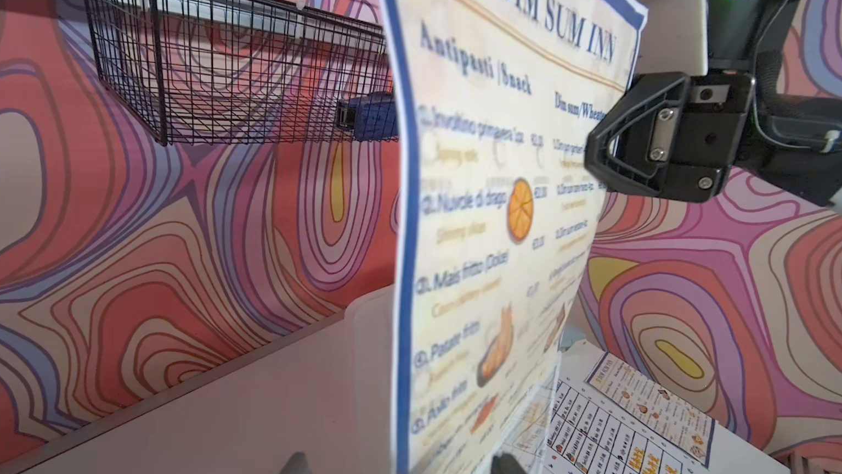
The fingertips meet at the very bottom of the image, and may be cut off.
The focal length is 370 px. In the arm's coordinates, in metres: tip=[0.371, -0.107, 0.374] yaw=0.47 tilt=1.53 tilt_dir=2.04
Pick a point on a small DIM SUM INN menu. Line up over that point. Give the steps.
Small DIM SUM INN menu: pixel (514, 24)
Going straight down, the gripper lands at: (398, 473)
Offset right in the image ~ 0.014 m
Offset up in the image ~ 0.063 m
Image right, in the arm's axes = (cos(yaw), sin(yaw)) = (cos(0.47), sin(0.47)) = (0.892, 0.453)
Image up, in the arm's axes = (-sin(yaw), cos(yaw)) = (-0.453, 0.892)
Move = offset right * image right + offset up * image up = 0.014 * (0.892, 0.453) + 0.063 * (-0.453, 0.892) = (-0.016, 0.063) m
Target = tip + move = (0.371, -0.107) + (-0.016, 0.063) = (0.355, -0.044) m
Distance to move = sqrt((-0.016)**2 + 0.063**2) = 0.065 m
Lined up before moving (within 0.02 m)? 0.065 >= 0.02, so no
